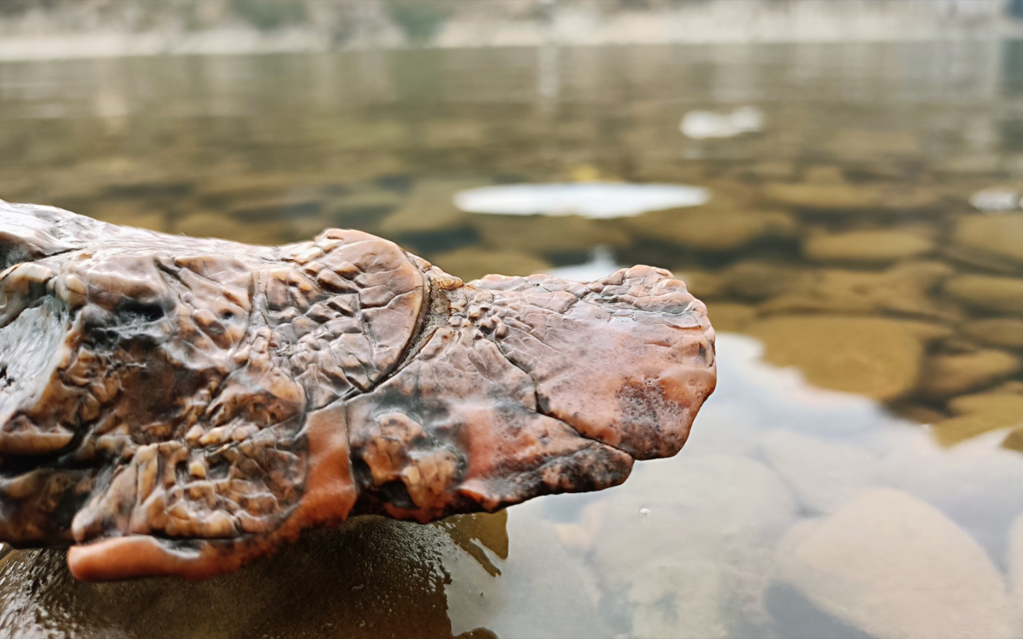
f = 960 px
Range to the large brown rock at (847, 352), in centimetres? 87.7 cm or so.
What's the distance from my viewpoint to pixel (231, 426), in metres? That's 0.549 m.
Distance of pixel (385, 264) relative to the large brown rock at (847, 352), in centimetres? Best guess: 47.9 cm.
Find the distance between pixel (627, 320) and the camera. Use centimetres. The camera is 61.6 cm from pixel (627, 320).
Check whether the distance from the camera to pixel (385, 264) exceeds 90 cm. no
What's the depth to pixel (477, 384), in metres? It's about 0.581 m away.
